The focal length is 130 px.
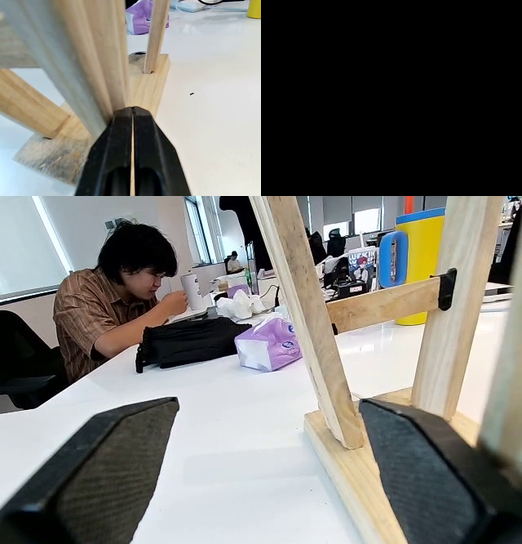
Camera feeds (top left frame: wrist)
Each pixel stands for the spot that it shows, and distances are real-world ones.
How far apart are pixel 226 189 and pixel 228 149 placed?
3.6cm

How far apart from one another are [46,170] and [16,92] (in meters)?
0.084

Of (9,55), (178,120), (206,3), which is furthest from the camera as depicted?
(206,3)

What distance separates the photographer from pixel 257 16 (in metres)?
0.367

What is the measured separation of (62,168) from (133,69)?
0.612ft

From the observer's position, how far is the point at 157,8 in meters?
0.165

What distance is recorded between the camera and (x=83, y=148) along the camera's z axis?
0.141 meters

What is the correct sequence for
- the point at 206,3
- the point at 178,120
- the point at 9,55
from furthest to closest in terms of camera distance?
1. the point at 206,3
2. the point at 178,120
3. the point at 9,55

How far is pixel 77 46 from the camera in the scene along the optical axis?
62 millimetres

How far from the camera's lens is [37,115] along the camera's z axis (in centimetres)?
14.8

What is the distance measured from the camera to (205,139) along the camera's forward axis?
0.443 feet

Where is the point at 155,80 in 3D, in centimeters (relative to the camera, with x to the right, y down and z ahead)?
(3.9, -2.7, 21.3)

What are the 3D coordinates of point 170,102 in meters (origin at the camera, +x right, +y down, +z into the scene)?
(0.057, 0.006, 0.191)

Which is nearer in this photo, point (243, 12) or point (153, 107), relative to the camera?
point (153, 107)

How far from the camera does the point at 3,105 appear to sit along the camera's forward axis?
0.122 metres

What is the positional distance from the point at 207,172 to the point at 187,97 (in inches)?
4.14

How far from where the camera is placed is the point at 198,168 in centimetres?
11.6

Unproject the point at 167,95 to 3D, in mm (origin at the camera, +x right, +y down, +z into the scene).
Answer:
(55, -3, 203)

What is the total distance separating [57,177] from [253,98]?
9.56 inches

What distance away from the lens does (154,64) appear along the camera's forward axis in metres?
0.217

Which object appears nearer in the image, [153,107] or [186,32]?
[153,107]

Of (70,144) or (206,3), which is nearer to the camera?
(70,144)

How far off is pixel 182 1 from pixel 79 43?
2.182 ft
